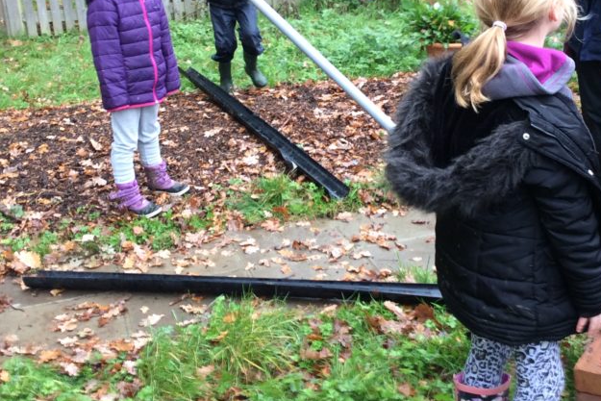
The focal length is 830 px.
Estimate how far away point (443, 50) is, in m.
7.160
